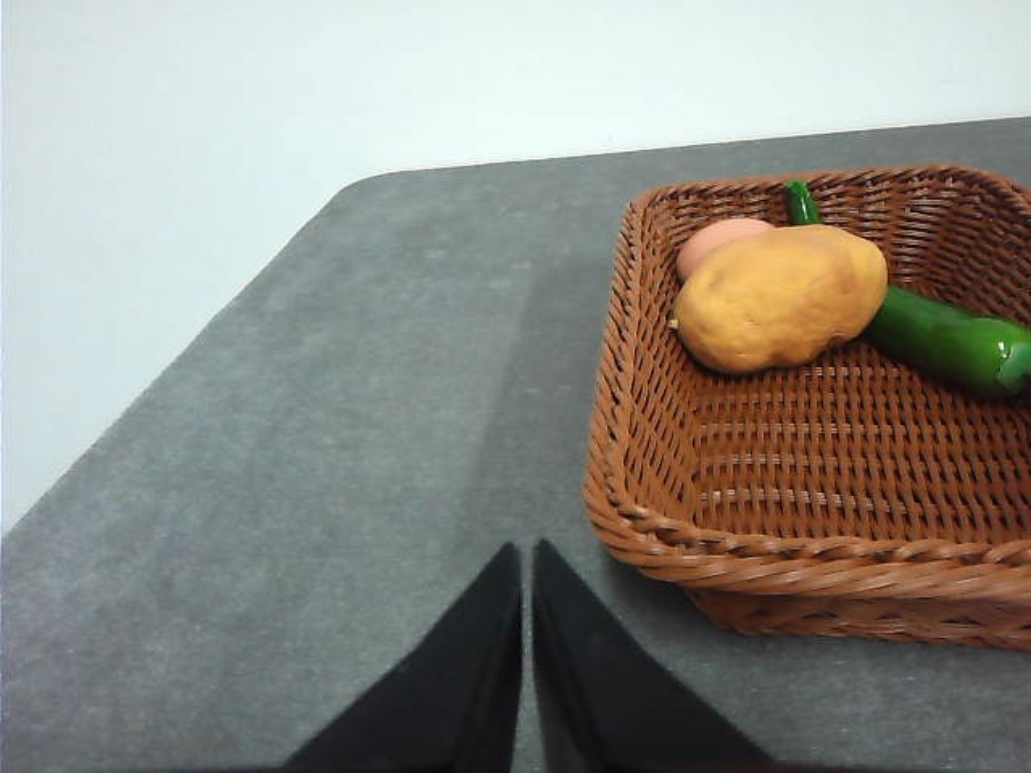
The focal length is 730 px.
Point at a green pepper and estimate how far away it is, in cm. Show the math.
Pixel: (943, 335)
Edge pixels: (941, 381), (962, 310)
Size in pixels = √((962 - 941)² + (381 - 310)²) = 74 px
True size ≈ 3.1 cm
Distance from the camera = focal length · true size / size in pixels = 730 · 3.1 / 74 = 30.6 cm
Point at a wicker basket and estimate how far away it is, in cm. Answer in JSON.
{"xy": [645, 532], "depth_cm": 20.2}
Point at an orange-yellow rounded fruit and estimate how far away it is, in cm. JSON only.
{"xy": [780, 297], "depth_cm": 31.1}
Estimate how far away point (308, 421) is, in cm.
37.5
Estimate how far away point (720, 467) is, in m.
0.294
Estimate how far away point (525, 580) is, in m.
0.264
